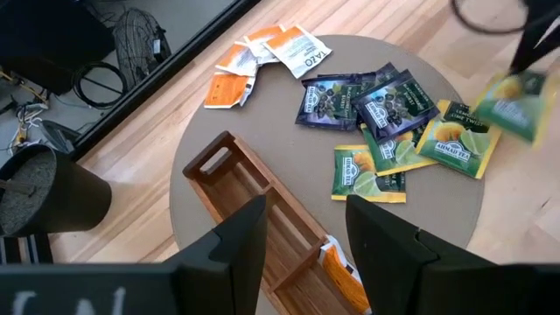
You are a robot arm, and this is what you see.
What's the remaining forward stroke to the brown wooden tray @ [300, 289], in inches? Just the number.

5.0

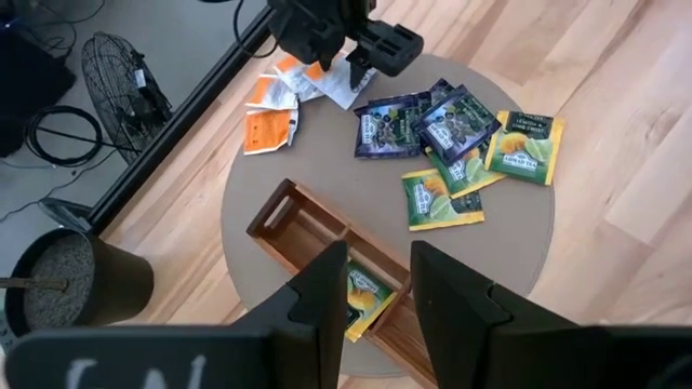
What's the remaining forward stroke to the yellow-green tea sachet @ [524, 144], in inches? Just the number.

10.3

